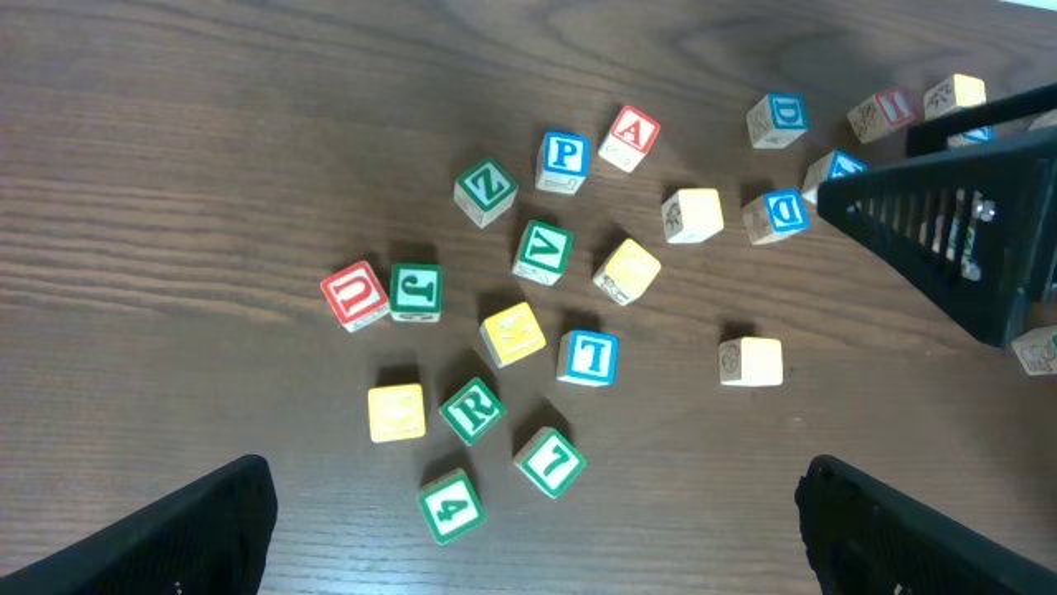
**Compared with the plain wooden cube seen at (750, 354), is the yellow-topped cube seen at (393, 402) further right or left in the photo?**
left

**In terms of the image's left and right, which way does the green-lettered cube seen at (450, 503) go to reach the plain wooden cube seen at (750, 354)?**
right

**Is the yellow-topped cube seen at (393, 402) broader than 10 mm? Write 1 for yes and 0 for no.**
1

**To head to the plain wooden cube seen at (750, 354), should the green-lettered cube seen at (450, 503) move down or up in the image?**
up

